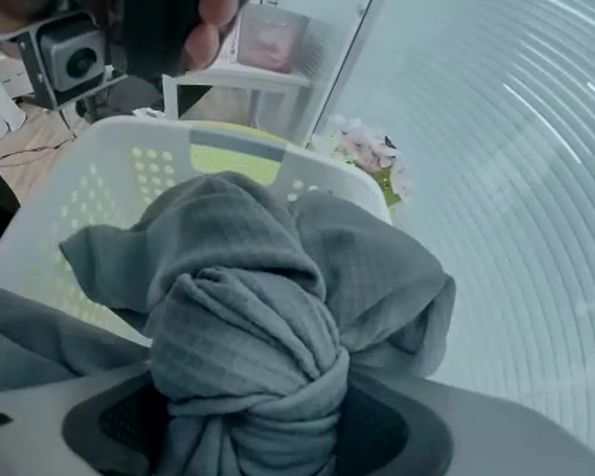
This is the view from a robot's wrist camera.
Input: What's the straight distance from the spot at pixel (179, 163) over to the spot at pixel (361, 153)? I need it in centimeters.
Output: 27.2 centimeters
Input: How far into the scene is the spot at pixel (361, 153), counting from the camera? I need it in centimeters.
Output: 33.5 centimeters
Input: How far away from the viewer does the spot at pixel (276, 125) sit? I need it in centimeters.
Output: 96.7 centimeters
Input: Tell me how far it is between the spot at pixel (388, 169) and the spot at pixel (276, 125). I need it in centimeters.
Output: 79.4 centimeters
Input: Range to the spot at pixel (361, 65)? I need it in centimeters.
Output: 57.0 centimeters
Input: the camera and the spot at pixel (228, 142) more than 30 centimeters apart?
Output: no
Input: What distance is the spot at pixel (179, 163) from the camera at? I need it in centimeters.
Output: 17.7 centimeters
